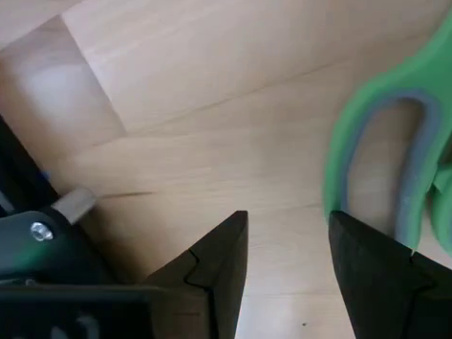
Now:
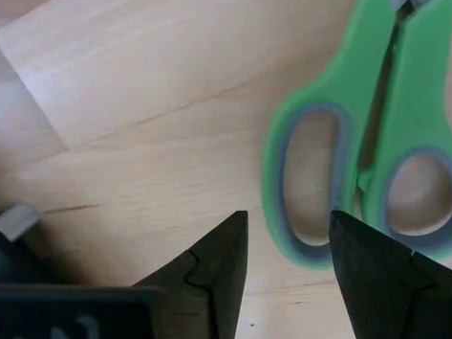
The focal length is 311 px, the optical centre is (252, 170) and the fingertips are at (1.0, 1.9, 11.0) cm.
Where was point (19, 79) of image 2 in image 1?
[85, 62]
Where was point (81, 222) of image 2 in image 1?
[135, 209]
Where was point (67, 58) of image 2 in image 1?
[132, 39]
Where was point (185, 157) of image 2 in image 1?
[249, 145]
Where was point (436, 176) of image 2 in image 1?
out of view
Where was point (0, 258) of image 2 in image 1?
[61, 240]
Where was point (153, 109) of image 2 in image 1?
[218, 93]
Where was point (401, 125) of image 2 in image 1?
out of view
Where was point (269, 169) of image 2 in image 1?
[335, 162]
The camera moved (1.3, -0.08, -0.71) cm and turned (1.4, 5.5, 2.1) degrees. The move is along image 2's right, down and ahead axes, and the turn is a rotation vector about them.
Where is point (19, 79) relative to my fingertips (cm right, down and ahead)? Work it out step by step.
In image 1: (85, 62)
Lens distortion: small
Without the rotation = (85, 62) rotated by (-1.4, -5.5, -2.1) degrees = (42, 71)
Disparity in x = 42 - 19 = 23 px
Pixels from centre = 42 - 252 = -210 px
Depth = (focal length × move right - pixels from centre × move ahead) / disparity = (311 × 1.3 - (-210) × (-0.71)) / 23 = (404.3 - 149.1) / 23 = 255.2 / 23 = 11.1 cm
Right of the camera = (x - centre x) × depth / focal length = (19 - 252) × 11.1 / 311 = -8.3 cm
Down from the camera = (y - centre y) × depth / focal length = (79 - 170) × 11.1 / 311 = -3.2 cm
From the fingertips = (right, down, depth) - fingertips = (-8.3, -3.2, 11.1) - (1.0, 1.9, 11.0) = (-9.3, -5.1, 0.1) cm
Is that point where the fingertips would close? no
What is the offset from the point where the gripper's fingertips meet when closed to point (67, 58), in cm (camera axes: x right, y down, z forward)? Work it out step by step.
In image 1: (132, 39)
Lens distortion: small
Without the rotation = (132, 39) rotated by (-1.4, -5.5, -2.1) degrees = (93, 48)
Disparity in x = 93 - 67 = 26 px
Pixels from centre = 93 - 252 = -159 px
Depth = (focal length × move right - pixels from centre × move ahead) / disparity = (311 × 1.3 - (-159) × (-0.71)) / 26 = (404.3 - 112.89) / 26 = 291.41 / 26 = 11.2 cm
Right of the camera ≈ -6.8 cm
Down from the camera ≈ -4.1 cm
From the fingertips = (right, down, depth) - fingertips = (-6.8, -4.1, 11.2) - (1.0, 1.9, 11.0) = (-7.8, -6.0, 0.2) cm
Is that point where the fingertips would close? no
